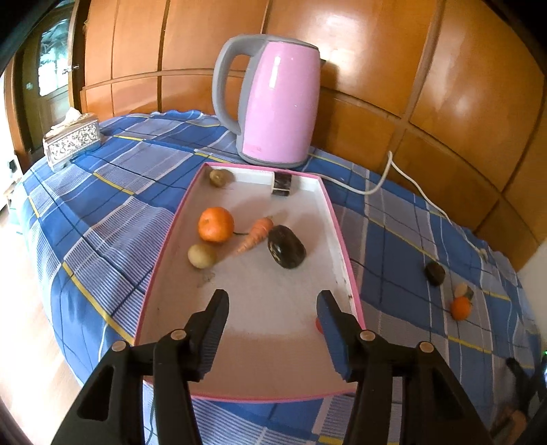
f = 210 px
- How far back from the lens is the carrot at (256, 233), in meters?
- 0.235 meters
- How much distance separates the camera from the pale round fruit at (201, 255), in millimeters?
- 196 millimeters
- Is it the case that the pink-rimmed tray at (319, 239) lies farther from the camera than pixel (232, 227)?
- yes
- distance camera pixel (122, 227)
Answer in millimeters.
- 230 millimeters
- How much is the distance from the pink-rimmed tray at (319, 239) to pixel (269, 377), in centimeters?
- 17.4 centimeters
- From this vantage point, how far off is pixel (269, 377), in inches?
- 5.8 inches
